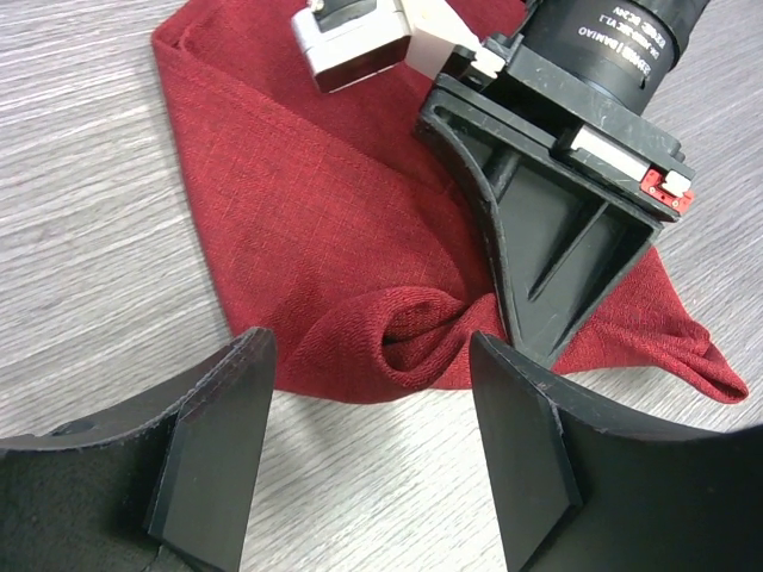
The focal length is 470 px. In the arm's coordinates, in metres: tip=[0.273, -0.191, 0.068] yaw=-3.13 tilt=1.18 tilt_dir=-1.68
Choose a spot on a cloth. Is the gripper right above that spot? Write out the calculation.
Cloth: pixel (340, 238)
Going straight down, the gripper lands at: (355, 355)
Error right in the picture ≈ 0.000 m
Error up in the picture ≈ 0.057 m
Picture right, in the arm's axes = (cos(yaw), sin(yaw)) = (cos(-3.13), sin(-3.13)) = (-1.000, -0.012)
Picture up, in the arm's axes = (-sin(yaw), cos(yaw)) = (0.012, -1.000)
Move = error right × picture right + error up × picture up = 0.000 × (-1.000, -0.012) + 0.057 × (0.012, -1.000) = (0.001, -0.057) m
New position = tip + move = (0.273, -0.191) + (0.001, -0.057) = (0.274, -0.248) m
Length of the move = √(0.001² + (-0.057)²) = 0.057 m
Lined up (within 0.02 m)? 0.057 ≥ 0.02, so no
